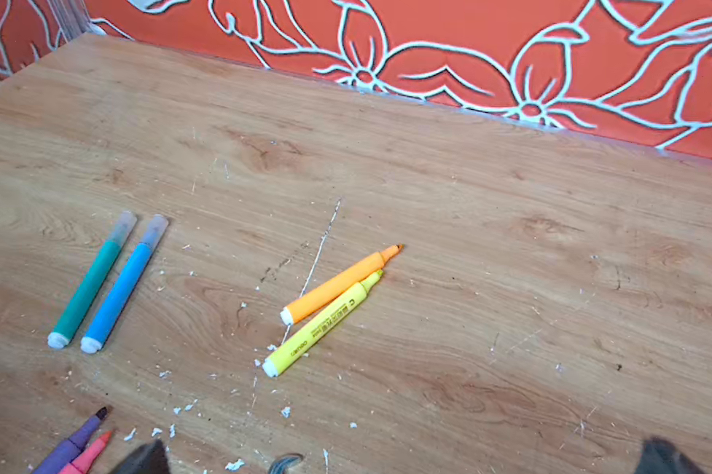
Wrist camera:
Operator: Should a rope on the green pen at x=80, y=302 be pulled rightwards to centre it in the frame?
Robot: yes
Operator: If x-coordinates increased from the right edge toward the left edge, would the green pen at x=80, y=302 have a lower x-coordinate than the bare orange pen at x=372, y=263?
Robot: no
